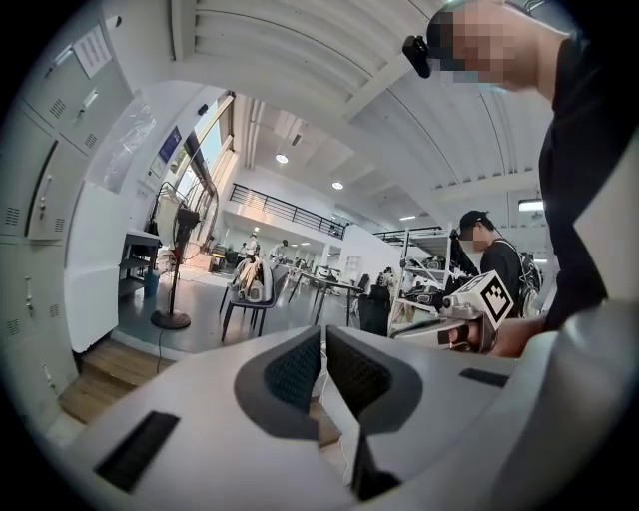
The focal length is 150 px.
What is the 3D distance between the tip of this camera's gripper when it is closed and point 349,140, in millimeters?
1941

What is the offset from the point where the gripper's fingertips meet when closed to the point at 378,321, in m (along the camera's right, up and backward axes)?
(0.613, -0.728, -1.417)

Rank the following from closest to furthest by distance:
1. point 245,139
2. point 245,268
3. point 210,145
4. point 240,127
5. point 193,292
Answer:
1. point 245,268
2. point 193,292
3. point 210,145
4. point 240,127
5. point 245,139

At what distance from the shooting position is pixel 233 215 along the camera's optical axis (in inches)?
217.64

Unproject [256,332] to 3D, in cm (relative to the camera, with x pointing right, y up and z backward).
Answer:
(-75.5, -91.6, -149.4)

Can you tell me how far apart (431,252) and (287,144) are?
5.76 meters

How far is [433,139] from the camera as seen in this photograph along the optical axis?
1.28 m

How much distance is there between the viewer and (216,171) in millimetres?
4003

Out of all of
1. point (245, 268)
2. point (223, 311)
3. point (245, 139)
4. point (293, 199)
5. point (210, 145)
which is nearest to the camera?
point (245, 268)

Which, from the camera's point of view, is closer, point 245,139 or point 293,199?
point 245,139

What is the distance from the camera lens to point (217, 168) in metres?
3.98

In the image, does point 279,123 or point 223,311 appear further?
point 279,123

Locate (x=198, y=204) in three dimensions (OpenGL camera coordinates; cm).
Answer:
(-361.9, 138.9, -351.3)

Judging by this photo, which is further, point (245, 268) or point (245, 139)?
point (245, 139)

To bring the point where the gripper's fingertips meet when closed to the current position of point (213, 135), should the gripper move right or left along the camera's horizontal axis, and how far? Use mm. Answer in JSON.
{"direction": "left", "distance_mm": 2785}

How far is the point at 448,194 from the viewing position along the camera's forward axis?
1.91 meters

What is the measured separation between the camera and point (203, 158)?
105.98 inches

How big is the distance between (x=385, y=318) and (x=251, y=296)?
1.45 meters

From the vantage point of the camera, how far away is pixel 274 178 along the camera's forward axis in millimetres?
6253

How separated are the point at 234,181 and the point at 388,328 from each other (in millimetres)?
7312

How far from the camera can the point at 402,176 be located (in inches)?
73.50

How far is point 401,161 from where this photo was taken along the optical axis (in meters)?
1.70

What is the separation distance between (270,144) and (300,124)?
1.71 meters

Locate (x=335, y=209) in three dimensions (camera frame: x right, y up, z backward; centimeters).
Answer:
(63.2, 210.4, -718.8)

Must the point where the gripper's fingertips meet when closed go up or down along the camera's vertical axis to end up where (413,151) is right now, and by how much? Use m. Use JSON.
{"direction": "up", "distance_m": 1.374}

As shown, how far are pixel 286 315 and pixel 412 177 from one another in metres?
2.94

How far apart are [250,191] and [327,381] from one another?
6.85m
